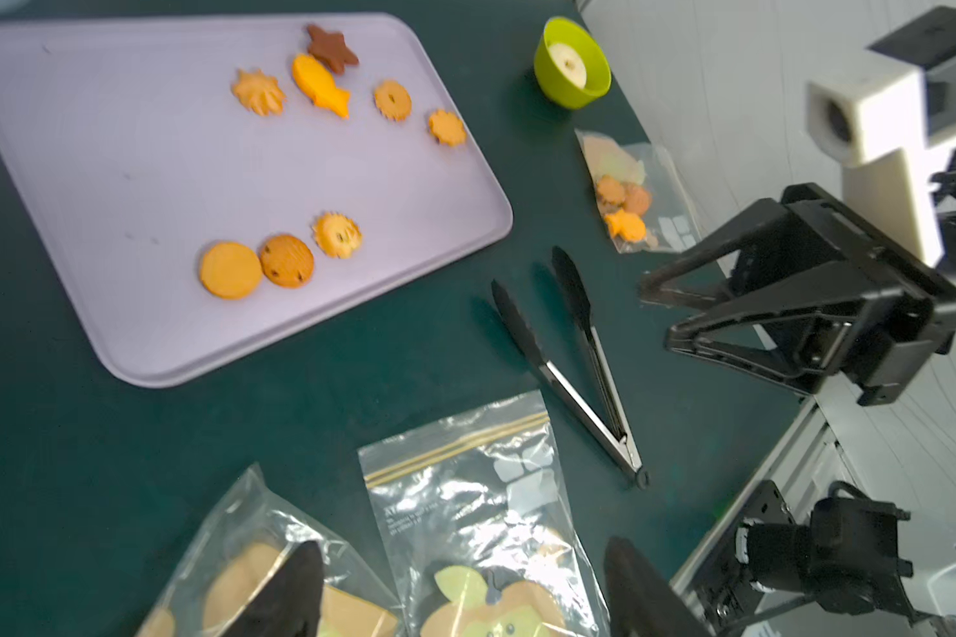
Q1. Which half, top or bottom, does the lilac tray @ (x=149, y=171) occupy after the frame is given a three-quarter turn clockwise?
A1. bottom

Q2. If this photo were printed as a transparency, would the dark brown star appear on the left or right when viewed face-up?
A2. left

